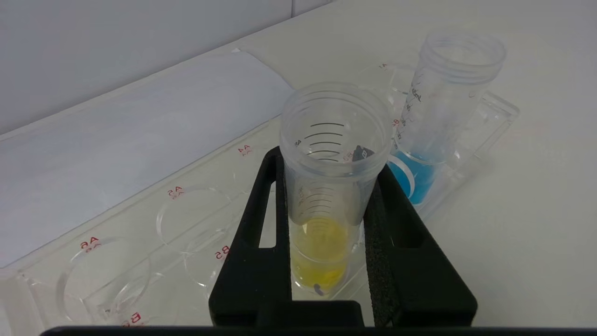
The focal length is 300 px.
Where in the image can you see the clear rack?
(139, 243)

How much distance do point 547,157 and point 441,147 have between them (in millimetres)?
173

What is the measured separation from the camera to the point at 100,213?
197 mm

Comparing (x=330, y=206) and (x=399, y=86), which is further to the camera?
(x=399, y=86)

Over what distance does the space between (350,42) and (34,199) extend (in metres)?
0.319

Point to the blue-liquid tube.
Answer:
[434,116]

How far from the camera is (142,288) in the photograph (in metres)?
0.171

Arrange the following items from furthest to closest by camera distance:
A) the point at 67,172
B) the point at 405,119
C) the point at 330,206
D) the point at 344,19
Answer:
the point at 344,19
the point at 67,172
the point at 405,119
the point at 330,206

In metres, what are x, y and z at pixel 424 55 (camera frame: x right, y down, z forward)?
(0.053, -0.046, 0.123)

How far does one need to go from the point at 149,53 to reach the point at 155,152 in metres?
0.108

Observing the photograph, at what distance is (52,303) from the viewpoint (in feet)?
0.538

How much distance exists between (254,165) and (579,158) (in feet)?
0.901

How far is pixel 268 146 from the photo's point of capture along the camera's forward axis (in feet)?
0.784

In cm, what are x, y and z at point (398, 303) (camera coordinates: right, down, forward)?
(2.2, 3.0, 6.5)

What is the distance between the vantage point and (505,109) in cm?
28.6

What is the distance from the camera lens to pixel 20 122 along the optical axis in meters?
0.239

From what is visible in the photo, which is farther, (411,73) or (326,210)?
(411,73)

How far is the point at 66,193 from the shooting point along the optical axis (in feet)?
0.665

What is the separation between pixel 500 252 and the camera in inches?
7.85

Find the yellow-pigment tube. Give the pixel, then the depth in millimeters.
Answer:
[326, 195], 97 millimeters
